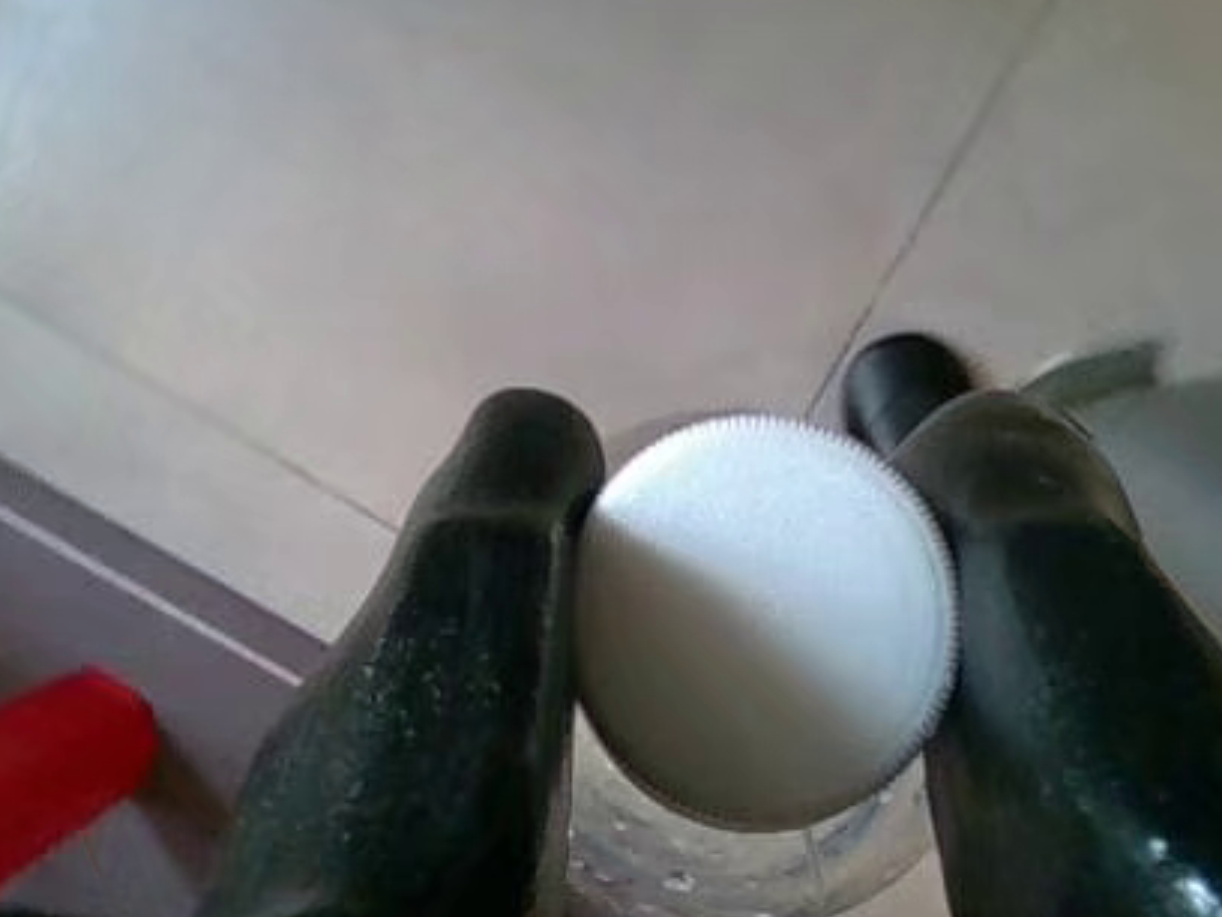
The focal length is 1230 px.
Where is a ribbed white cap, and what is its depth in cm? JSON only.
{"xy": [762, 615], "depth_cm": 8.0}
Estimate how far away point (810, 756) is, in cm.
7.9
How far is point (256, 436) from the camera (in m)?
0.662
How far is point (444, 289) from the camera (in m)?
0.630
